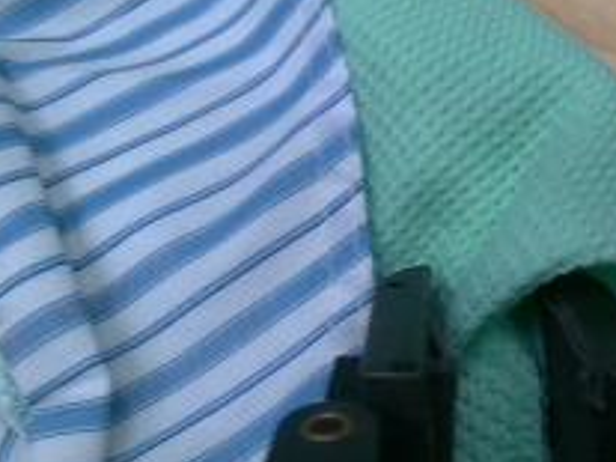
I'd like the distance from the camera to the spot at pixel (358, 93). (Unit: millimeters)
About 100 mm.
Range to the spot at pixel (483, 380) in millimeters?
About 79 mm.
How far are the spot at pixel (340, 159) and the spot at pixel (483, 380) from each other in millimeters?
About 39 mm.
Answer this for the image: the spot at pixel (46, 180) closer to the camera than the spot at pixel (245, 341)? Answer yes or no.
No.
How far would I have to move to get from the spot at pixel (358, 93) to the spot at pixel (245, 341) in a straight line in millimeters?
About 42 mm.
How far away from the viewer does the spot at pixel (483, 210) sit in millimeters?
About 87 mm.
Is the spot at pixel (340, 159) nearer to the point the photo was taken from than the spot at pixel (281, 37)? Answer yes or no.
Yes.
